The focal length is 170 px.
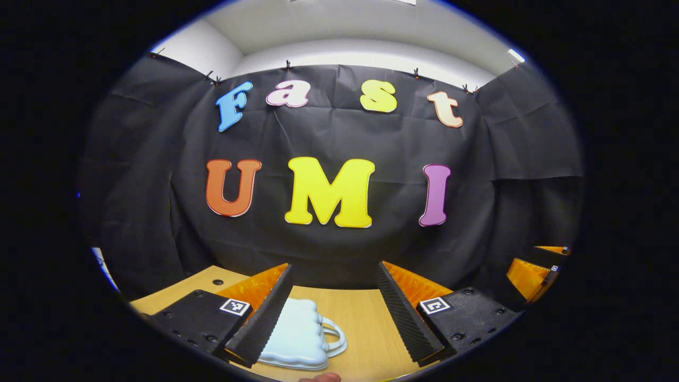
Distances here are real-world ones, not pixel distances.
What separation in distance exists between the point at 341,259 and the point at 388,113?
2.363 feet

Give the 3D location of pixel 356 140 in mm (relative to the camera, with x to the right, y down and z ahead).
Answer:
(68, -234, 628)

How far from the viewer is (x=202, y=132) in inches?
24.59

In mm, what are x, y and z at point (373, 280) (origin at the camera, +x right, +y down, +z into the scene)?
(147, 429, 622)

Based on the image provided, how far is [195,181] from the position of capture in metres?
0.615

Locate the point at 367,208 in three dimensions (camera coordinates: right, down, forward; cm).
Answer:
(10.6, 6.5, 62.0)

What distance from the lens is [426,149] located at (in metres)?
0.622

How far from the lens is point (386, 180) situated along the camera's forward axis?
62.2 centimetres

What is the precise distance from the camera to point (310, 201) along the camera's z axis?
0.625m

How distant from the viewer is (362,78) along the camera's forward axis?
636 mm

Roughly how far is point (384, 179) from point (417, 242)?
0.326 metres

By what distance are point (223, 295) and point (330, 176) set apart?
1.906ft

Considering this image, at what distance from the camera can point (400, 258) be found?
0.618 meters

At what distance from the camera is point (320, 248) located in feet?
2.025

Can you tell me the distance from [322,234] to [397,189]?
0.347 metres

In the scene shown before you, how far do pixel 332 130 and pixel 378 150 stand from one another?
0.204 m

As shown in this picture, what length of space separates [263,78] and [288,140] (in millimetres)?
513

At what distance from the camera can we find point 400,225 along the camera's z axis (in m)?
0.615
